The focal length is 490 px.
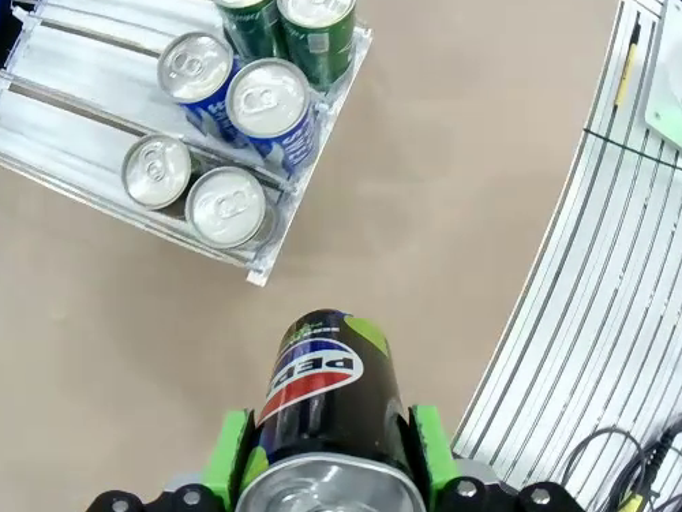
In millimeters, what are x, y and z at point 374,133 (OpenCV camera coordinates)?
(31, -112, 438)

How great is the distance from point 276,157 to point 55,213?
0.257 m

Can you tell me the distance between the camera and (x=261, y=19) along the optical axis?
1.037 feet

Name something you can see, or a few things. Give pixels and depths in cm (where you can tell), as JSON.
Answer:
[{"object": "black Pepsi can", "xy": [329, 413], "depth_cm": 13.2}, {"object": "clear dispenser", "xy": [47, 77]}]

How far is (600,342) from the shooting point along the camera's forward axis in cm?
56.8

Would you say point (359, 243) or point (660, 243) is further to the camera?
point (660, 243)

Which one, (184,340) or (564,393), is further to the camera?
(564,393)

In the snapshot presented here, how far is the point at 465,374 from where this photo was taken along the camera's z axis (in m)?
0.436

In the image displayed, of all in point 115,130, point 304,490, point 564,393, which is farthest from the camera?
point 564,393

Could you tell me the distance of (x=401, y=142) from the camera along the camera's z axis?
1.436 ft

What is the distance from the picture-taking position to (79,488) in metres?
0.435

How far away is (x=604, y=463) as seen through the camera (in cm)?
56.2

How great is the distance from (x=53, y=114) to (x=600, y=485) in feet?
2.670

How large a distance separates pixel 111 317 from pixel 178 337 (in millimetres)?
72

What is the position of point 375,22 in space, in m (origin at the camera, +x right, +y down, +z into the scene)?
(0.034, -0.226, 0.438)

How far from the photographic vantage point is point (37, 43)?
433 millimetres

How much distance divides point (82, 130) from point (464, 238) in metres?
0.385

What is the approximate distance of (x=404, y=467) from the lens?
120mm
